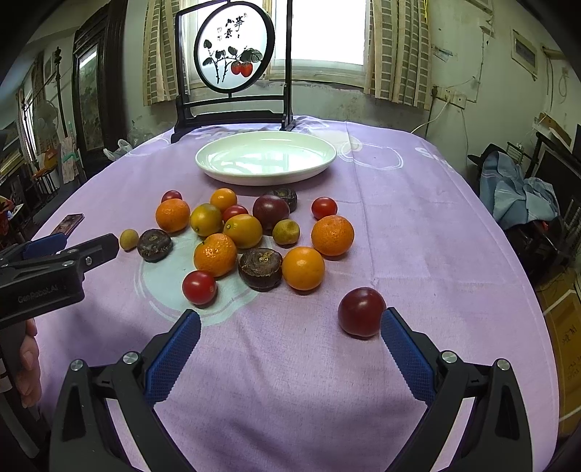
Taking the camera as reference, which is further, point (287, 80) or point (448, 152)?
point (448, 152)

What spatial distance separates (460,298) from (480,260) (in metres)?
0.09

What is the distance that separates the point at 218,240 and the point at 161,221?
0.10 m

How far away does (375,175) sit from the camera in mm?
365

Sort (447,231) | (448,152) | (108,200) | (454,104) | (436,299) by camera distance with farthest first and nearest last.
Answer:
(448,152)
(454,104)
(108,200)
(447,231)
(436,299)

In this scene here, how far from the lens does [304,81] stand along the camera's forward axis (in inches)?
36.94

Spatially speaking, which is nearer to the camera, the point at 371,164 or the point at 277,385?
the point at 277,385

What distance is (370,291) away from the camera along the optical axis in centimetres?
15.8

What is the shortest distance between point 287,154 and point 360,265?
0.969 feet

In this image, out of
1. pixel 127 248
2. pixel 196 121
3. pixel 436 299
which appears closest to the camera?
pixel 436 299

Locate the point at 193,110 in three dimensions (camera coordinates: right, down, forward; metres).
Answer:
(-0.620, -0.867, 1.121)

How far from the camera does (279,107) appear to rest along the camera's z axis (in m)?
1.07

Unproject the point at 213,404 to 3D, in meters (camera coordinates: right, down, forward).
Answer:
(-0.055, 0.110, 0.122)

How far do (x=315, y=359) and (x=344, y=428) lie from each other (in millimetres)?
59

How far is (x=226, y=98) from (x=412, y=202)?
559 mm

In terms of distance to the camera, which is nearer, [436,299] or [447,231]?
[436,299]

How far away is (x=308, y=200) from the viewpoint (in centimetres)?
30.9

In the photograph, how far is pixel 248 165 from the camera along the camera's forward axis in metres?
0.38

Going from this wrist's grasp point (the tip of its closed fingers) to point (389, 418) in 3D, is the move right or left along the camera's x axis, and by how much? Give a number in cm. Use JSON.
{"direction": "right", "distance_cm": 6.8}

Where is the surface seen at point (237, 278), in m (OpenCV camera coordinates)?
(-0.051, 0.030, 0.206)

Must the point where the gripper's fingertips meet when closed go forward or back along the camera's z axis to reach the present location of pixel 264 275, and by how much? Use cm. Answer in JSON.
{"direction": "forward", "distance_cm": 5.9}

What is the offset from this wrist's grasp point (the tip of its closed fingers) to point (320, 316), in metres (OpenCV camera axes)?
(0.022, 0.021, 0.050)

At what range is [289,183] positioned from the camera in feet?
1.12

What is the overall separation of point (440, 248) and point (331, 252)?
147mm

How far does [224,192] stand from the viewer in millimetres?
268

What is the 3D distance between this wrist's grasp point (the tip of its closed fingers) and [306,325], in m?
0.05

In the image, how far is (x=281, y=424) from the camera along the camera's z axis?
0.12 m
